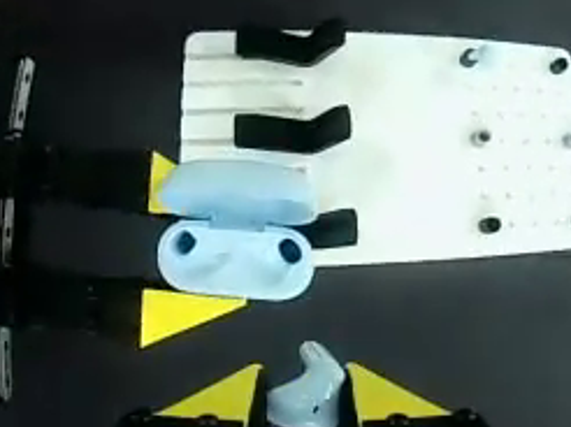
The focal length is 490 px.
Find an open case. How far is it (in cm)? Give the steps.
Location: (235, 261)
Endpoints: (236, 161), (236, 295)
Size in pixels = 295 − 161 = 134 px
True size ≈ 4.2 cm
Distance = focal length × true size ÷ size in pixels = 490 × 4.2 ÷ 134 = 15.4 cm
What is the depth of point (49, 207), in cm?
29.1
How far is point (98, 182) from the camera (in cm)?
15.7
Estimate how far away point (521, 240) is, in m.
0.320
